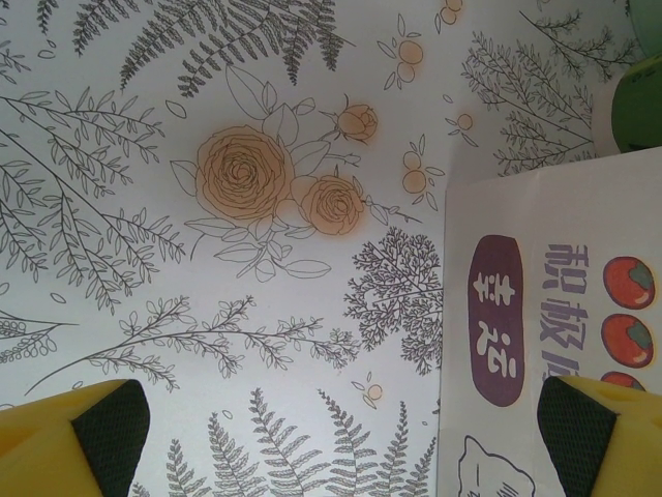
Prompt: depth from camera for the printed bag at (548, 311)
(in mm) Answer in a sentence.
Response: As far as I can tell, the printed bag at (548, 311) is 141 mm from the camera.

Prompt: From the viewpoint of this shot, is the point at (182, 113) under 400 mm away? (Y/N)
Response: Y.

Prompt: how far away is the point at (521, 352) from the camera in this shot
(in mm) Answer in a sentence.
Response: The depth at the point at (521, 352) is 152 mm.

